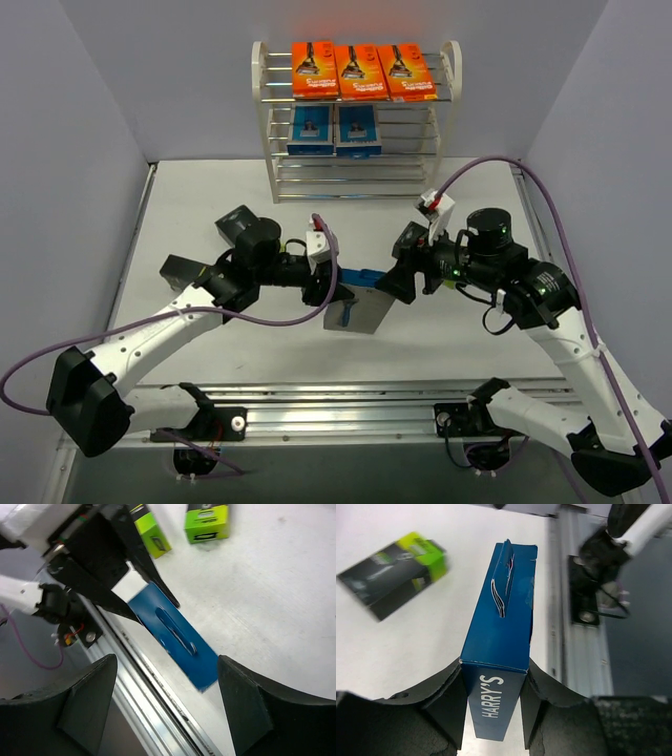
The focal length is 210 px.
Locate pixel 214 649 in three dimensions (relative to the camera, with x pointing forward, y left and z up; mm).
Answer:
(445, -103, -43)

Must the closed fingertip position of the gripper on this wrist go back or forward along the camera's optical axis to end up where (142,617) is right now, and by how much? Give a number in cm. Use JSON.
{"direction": "forward", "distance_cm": 5.1}

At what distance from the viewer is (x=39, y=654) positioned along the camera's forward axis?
25.25 inches

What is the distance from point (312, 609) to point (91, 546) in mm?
407

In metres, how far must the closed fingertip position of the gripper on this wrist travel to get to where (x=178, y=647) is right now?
0.041

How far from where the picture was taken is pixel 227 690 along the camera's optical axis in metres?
0.121

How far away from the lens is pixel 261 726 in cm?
7.5

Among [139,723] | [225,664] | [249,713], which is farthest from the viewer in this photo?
[139,723]

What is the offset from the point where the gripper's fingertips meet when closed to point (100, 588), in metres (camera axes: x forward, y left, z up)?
(0.043, 0.059, 0.057)

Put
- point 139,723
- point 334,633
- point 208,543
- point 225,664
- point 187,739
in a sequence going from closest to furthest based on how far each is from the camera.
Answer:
1. point 225,664
2. point 334,633
3. point 187,739
4. point 139,723
5. point 208,543

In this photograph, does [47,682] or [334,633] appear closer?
[334,633]

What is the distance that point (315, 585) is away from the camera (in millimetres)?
401

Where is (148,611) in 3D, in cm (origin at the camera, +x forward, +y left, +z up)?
(19.9, 1.7, 1.7)

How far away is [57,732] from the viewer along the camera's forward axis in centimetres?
7.1

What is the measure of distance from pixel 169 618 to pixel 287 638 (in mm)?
309

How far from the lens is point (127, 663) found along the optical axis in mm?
517

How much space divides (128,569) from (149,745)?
38.2 cm

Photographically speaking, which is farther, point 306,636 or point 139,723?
point 139,723

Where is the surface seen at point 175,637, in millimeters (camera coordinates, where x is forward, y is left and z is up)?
(190, -8, -8)

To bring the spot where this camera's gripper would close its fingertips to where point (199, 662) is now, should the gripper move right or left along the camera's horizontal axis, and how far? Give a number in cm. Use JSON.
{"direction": "right", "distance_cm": 3.2}

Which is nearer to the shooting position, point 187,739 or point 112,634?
point 187,739

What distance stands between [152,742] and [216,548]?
471mm

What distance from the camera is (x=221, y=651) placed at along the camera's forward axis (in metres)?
0.438

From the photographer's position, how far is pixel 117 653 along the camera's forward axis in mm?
535

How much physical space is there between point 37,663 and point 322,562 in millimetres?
784

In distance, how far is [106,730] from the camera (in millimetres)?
494

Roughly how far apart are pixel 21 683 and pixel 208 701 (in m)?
0.585
